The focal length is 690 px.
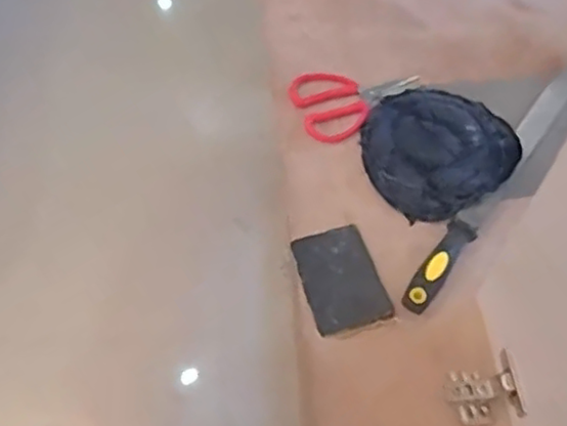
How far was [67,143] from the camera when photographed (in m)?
1.659

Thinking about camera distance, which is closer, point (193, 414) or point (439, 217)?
point (439, 217)

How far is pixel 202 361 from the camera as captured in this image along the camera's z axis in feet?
4.749

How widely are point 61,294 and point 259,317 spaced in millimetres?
456

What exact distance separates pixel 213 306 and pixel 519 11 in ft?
2.908

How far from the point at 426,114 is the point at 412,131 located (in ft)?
0.115

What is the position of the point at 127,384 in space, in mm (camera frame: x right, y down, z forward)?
(-323, 354, 1449)

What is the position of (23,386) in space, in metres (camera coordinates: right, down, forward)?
(-0.542, 0.361, 1.462)

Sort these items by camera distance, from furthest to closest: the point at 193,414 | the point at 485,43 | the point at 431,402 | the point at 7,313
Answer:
the point at 7,313, the point at 193,414, the point at 485,43, the point at 431,402

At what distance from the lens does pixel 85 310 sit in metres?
1.537

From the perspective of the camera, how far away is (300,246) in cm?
73.5

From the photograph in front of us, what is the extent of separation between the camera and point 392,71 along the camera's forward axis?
86.2 centimetres

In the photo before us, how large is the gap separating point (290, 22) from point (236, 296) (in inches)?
29.94

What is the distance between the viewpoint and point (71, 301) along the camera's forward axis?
1.550 m

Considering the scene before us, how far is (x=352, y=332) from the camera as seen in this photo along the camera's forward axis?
68.6 cm

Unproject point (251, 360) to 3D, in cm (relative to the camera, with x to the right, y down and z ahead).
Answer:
(-6.5, 30.0, 141.6)

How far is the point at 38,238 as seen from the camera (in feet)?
5.242

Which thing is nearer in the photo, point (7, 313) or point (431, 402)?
point (431, 402)

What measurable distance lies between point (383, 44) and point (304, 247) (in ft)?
1.025

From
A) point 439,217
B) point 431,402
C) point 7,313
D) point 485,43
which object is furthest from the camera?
point 7,313

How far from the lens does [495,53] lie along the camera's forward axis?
0.866 metres

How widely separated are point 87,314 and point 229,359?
0.346 m
